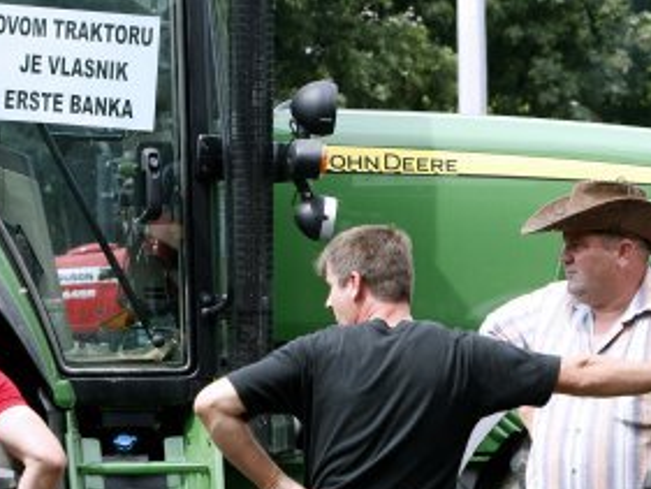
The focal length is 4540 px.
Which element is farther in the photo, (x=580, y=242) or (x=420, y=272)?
(x=420, y=272)

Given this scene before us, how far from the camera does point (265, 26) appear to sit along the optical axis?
12.9 meters

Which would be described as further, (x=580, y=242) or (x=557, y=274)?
(x=557, y=274)

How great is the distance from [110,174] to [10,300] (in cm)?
60

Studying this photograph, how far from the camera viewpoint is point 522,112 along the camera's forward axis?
42722 mm

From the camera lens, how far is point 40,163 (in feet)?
42.8

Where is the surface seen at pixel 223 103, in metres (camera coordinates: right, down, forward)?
(-0.29, -0.41, 13.14)

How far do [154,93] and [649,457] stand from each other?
288cm

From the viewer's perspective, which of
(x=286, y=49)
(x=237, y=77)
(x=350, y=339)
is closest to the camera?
(x=350, y=339)

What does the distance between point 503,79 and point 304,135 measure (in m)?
28.4

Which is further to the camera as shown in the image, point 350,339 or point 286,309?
point 286,309

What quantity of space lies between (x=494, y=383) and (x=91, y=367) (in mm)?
3363

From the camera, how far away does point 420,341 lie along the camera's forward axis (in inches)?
389

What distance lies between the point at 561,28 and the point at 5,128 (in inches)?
1139

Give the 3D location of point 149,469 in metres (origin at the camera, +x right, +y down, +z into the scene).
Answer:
(-0.49, 0.63, 12.70)

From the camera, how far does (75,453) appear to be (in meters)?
12.8

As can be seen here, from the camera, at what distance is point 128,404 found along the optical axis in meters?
13.1

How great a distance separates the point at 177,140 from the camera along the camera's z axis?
13125 millimetres

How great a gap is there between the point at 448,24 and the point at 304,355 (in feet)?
99.0

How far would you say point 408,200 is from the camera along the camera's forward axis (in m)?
14.3

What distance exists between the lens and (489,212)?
46.8 feet

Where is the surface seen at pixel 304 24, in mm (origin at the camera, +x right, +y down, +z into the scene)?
(-160, -1692, 34923)

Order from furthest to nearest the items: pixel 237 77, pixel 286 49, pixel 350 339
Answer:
pixel 286 49 → pixel 237 77 → pixel 350 339
